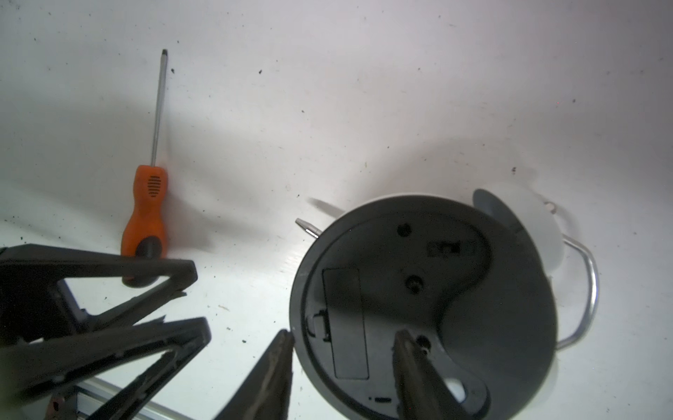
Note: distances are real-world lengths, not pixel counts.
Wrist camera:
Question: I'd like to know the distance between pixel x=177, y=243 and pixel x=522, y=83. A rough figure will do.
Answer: ~25 cm

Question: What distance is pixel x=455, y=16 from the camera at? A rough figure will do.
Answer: ~13 cm

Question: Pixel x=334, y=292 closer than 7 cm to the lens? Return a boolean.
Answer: False

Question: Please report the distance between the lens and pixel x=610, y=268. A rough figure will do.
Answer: ~14 cm

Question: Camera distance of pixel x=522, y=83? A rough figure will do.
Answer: ~13 cm

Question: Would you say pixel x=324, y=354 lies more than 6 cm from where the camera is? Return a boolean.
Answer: True

